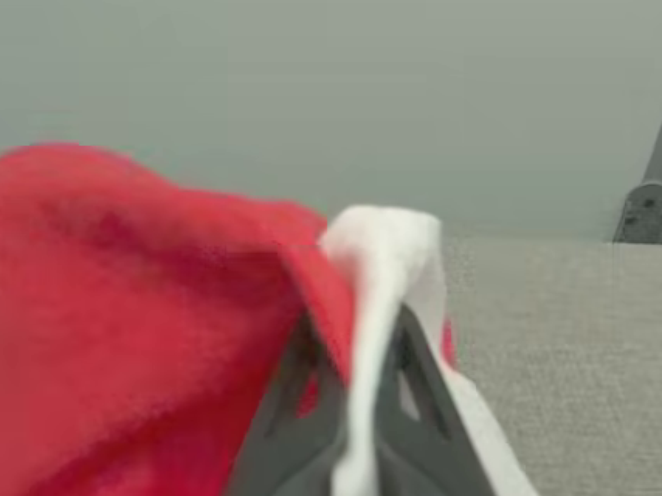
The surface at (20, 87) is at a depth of 58.7 cm.
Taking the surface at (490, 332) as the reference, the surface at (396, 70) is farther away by 29.8 cm.
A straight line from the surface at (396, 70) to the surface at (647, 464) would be 39.9 cm long.
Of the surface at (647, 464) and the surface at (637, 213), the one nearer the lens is the surface at (647, 464).
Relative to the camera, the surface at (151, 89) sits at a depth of 58.3 cm.
